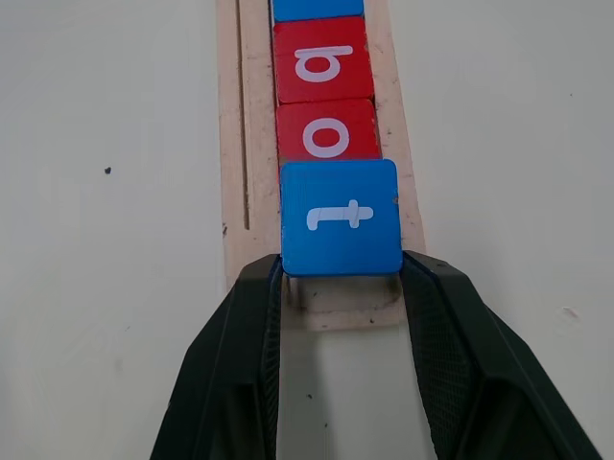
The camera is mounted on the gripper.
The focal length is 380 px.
If I drew a straight line from the surface at column 342, row 290 to the surface at column 184, row 110, how long would it be (millimetres)? Return JSON.
Answer:
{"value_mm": 83}
ok so the surface at column 292, row 238 and the surface at column 188, row 306, which one is further away from the camera in this shot
Return JSON.
Answer:
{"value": "surface at column 188, row 306"}
Measure the surface at column 231, row 306 to the surface at column 188, row 306, straight line. Give it in millimetres. Return JSON.
Answer:
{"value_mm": 52}
How far from the camera would you say the surface at column 37, row 318 is (millimetres)? Return JSON.
Answer:
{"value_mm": 119}
Which one is closer to the lens, the surface at column 419, row 173 or the surface at column 231, row 306, in this image? Return JSON.
Answer:
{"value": "surface at column 231, row 306"}
Nearer to camera: the surface at column 184, row 110, or the surface at column 342, row 290? Return JSON.
Answer:
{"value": "surface at column 342, row 290"}
Estimate, in the real 3D scene, the distance from the surface at column 419, row 173 to the surface at column 37, row 318. Give it in millimetres. Return JSON.
Answer:
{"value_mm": 133}
